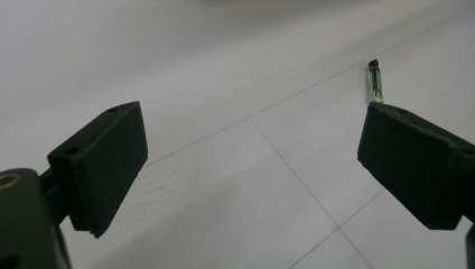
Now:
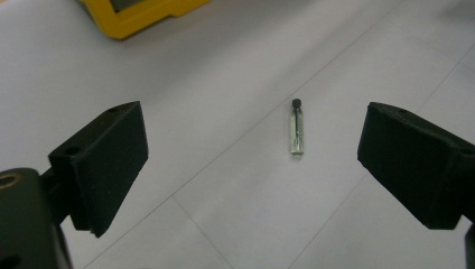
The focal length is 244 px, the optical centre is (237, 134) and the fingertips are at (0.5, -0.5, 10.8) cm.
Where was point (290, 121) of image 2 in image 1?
[366, 77]
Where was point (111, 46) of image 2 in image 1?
out of view
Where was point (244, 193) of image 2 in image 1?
[321, 129]
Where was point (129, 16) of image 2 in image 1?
out of view
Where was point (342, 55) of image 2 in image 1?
[415, 38]
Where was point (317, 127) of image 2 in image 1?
[394, 88]
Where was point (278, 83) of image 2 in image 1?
[353, 48]
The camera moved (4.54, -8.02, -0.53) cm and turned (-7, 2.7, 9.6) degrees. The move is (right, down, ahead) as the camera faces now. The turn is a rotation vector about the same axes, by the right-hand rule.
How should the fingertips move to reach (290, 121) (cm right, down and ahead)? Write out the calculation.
In image 1: (366, 77)
Lens distortion: small
Without the rotation = (366, 77) rotated by (7, -2.7, -9.6) degrees = (343, 26)
Shift in y = 26 - 121 = -95 px
Pixels from centre = 26 - 134 = -108 px
Depth = (focal length * move down - pixels from centre * move ahead) / shift = (244 * (-8.02) - (-108) * (-0.53)) / (-95) = (-1956.88 - 57.24) / (-95) = -2014.12 / (-95) = 21.2 cm
Right of the camera = (x - centre x) * depth / focal length = (290 - 237) * 21.2 / 244 = 4.6 cm
Down from the camera = (y - centre y) * depth / focal length = (121 - 134) * 21.2 / 244 = -1.1 cm
From the fingertips = (right, down, depth) - fingertips = (4.6, -1.1, 21.2) - (0.5, -0.5, 10.8) = (4.1, -0.6, 10.4) cm
Between the fingers? no
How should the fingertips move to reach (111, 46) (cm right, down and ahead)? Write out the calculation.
In image 1: out of view, so can't triangulate
Depth ≈ 24.7 cm
Right of the camera ≈ -12.9 cm
Down from the camera ≈ -9.0 cm
From the fingertips = (right, down, depth) - fingertips = (-12.9, -9.0, 24.7) - (0.5, -0.5, 10.8) = (-13.4, -8.5, 13.9) cm
Between the fingers? no
